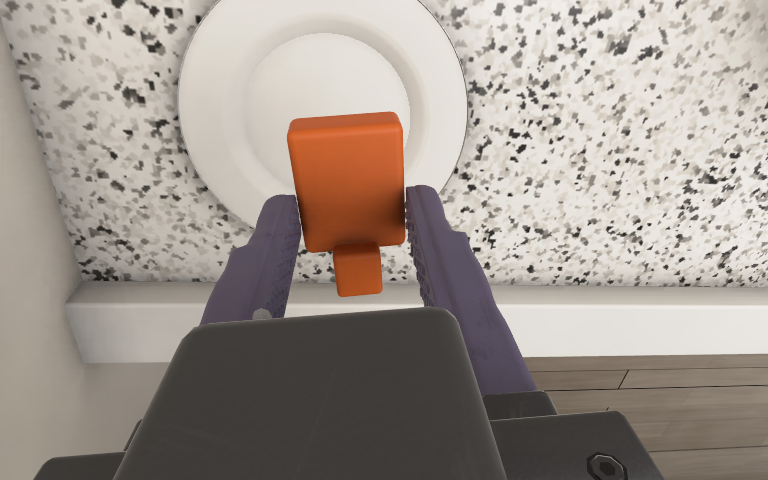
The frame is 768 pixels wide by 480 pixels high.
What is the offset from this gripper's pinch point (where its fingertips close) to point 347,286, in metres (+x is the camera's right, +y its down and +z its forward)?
(-0.002, 0.029, 0.004)

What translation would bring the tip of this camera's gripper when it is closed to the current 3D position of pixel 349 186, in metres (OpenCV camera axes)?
(-0.001, -0.008, -0.007)

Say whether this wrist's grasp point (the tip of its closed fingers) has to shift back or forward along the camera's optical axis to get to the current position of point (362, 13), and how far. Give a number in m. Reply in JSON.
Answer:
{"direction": "forward", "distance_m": 0.084}

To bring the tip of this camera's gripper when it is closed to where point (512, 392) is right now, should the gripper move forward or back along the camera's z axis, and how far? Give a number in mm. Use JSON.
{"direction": "back", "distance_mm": 90}

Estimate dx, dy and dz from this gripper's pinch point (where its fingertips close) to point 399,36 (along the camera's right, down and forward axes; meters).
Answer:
(0.021, -0.107, 0.092)

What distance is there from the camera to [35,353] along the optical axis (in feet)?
0.93

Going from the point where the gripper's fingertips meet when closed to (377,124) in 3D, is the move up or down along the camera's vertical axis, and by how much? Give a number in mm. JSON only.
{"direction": "up", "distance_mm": 28}

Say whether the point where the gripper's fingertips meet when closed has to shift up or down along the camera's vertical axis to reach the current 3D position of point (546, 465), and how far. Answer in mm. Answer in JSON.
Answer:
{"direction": "down", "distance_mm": 40}

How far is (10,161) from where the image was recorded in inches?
10.07

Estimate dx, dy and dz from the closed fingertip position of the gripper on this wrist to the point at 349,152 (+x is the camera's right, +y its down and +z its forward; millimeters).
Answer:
(0, -19, -14)

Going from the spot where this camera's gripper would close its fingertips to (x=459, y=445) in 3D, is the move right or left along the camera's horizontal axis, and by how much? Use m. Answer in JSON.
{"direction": "right", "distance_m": 0.018}

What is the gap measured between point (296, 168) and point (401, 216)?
4.3 cm

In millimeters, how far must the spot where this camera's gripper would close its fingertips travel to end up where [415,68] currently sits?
142

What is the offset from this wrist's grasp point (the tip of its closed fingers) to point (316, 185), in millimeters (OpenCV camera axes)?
(-12, -8, -8)

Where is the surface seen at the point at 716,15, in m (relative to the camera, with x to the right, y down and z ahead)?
(0.213, -0.144, 0.286)

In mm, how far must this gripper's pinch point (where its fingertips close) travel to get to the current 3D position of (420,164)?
146

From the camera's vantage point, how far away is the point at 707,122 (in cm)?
32.6

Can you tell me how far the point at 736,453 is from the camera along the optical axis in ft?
7.70

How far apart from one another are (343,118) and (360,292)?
0.07 meters

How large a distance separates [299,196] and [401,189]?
0.04 meters
